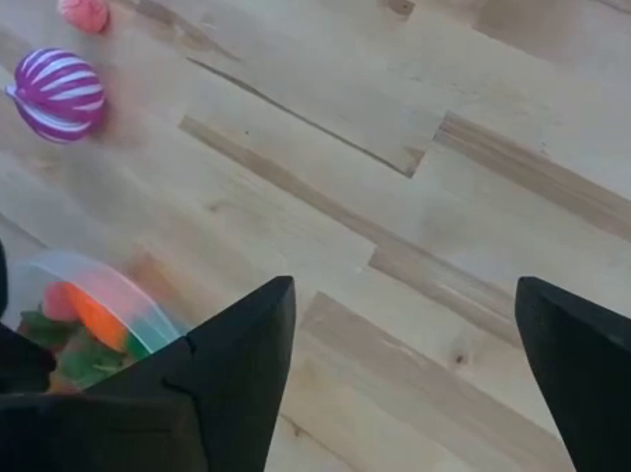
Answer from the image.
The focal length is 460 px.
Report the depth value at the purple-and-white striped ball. 27.9cm
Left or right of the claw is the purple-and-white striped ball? left
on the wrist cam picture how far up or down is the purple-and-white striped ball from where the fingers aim 2.9cm up
